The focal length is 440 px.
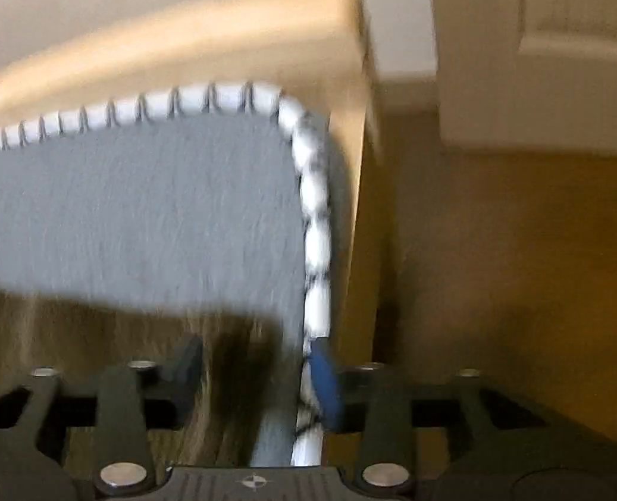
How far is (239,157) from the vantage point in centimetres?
28.3

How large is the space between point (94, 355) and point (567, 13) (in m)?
0.723

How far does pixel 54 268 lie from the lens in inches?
10.89

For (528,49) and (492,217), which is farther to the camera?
(492,217)

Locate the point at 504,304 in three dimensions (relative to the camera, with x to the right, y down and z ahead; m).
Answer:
(0.303, 0.083, 0.640)

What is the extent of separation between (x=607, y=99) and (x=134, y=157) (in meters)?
0.754

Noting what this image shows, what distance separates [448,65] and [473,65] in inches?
1.62

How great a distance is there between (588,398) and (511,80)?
1.646 ft

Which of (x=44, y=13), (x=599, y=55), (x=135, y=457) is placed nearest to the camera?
(x=135, y=457)

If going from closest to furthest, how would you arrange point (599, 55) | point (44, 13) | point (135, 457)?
point (135, 457)
point (599, 55)
point (44, 13)

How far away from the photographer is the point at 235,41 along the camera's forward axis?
292 mm

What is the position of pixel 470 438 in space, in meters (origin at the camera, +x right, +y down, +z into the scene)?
(0.029, 0.032, 0.070)

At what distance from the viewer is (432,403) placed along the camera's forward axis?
0.086 m

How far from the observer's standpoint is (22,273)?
0.284m

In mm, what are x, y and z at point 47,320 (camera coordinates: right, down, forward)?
(-157, 44, 237)

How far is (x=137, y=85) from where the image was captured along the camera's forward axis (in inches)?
13.03

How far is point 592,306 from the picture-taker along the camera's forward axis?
60.6 centimetres

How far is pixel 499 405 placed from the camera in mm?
83

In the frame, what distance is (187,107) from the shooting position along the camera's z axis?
32.2 cm

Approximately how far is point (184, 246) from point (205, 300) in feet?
0.137

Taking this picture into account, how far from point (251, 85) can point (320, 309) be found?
0.183 metres

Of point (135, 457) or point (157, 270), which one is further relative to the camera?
point (157, 270)

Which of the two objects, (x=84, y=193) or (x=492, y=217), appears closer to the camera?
(x=84, y=193)
